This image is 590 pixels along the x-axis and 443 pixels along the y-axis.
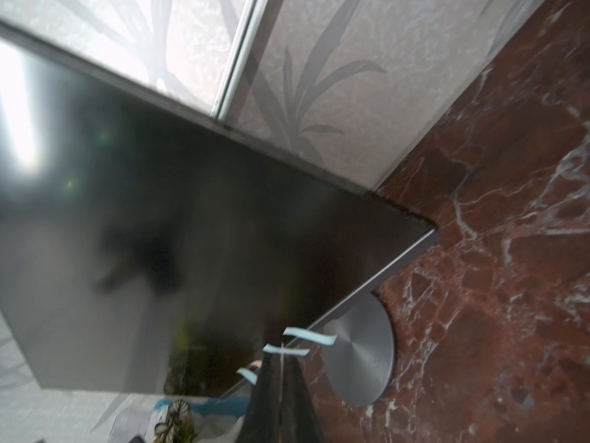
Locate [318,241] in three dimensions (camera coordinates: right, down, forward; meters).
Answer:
(0.020, 0.017, 0.226)

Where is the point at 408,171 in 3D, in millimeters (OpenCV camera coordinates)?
(231, -95, 528)

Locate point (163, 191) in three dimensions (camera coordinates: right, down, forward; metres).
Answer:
(-0.095, -0.020, 0.173)

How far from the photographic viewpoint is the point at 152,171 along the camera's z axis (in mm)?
162

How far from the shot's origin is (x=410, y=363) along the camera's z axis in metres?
0.404

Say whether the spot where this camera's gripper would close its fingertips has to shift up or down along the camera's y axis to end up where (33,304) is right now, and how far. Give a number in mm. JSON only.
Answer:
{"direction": "down", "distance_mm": 33}

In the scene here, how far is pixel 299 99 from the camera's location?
49.5cm

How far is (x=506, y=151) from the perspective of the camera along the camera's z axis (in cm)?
37.8

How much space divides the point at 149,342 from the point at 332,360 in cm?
36.8

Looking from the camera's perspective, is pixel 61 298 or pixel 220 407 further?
pixel 220 407

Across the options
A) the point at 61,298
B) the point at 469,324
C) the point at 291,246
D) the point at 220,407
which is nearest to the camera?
the point at 291,246

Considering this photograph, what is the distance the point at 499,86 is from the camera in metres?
0.414

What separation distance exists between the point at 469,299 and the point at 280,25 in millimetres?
487

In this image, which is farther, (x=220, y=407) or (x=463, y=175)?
(x=220, y=407)

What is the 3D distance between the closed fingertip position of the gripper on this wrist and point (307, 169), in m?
0.120

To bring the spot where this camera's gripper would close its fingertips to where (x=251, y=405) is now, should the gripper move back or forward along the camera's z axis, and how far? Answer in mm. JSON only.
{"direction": "back", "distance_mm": 27}

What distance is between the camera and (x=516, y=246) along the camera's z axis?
1.095 ft

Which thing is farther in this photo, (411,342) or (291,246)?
(411,342)

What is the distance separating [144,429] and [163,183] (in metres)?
0.884

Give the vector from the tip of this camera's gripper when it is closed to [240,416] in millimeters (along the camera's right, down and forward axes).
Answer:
(-184, 573, 742)

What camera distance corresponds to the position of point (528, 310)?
0.999 ft

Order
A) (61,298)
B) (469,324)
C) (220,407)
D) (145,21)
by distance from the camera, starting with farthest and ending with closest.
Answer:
(220,407), (145,21), (469,324), (61,298)

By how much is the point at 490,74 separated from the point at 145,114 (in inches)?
20.83

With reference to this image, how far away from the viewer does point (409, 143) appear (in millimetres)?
568

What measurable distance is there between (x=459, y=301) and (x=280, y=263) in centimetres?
28.7

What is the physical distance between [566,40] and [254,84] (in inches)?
17.69

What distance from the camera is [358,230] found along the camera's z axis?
0.724 feet
